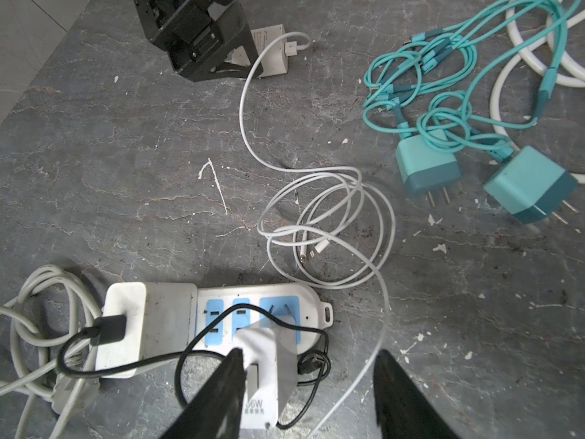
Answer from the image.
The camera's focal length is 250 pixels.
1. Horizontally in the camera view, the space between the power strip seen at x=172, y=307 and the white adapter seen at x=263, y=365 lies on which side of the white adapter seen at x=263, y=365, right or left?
Left
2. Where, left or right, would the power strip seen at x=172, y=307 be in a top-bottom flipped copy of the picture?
Left
